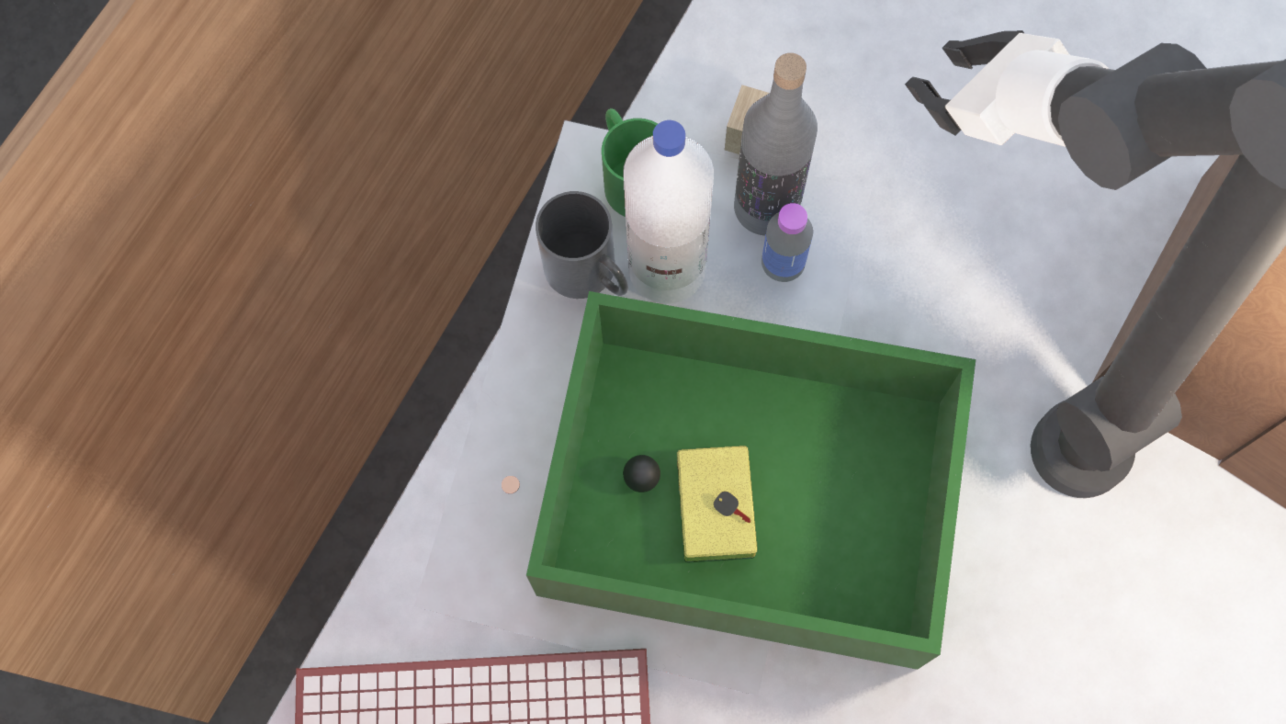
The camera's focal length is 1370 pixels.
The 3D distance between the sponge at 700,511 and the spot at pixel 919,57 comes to 62 cm.
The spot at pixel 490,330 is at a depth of 240 cm.
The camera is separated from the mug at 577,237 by 156 cm.
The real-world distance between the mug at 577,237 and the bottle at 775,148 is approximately 29 cm.
